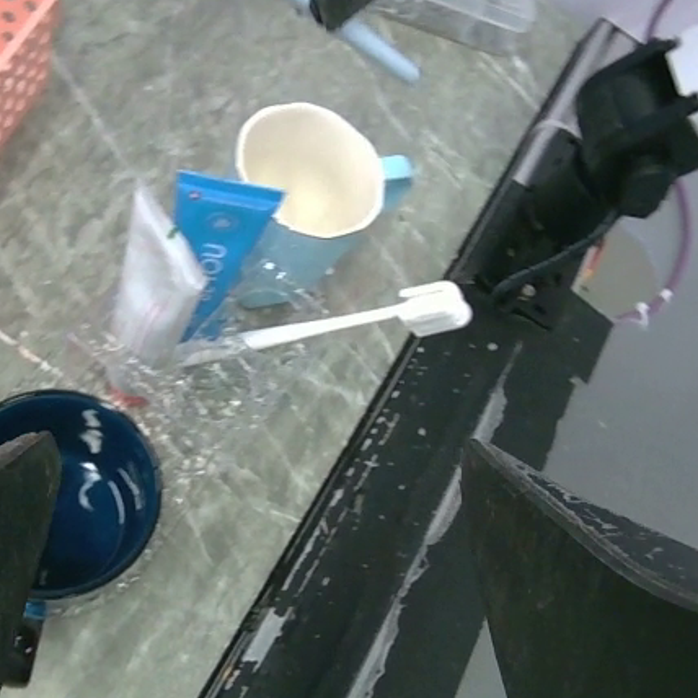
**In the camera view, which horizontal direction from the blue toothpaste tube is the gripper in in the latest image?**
right

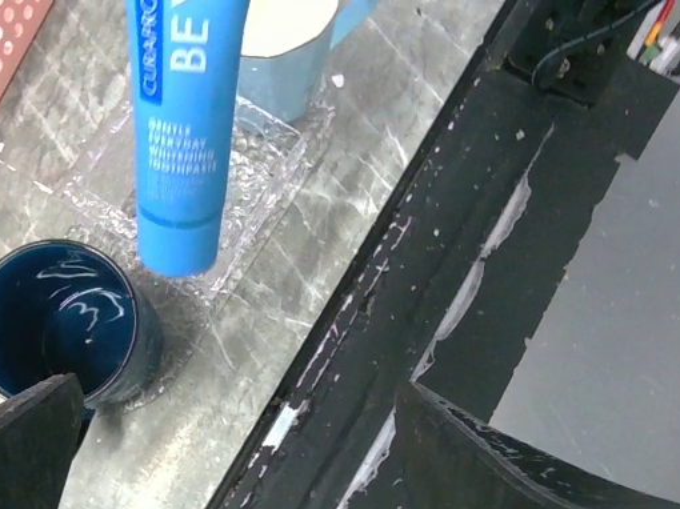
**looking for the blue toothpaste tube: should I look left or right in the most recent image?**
left

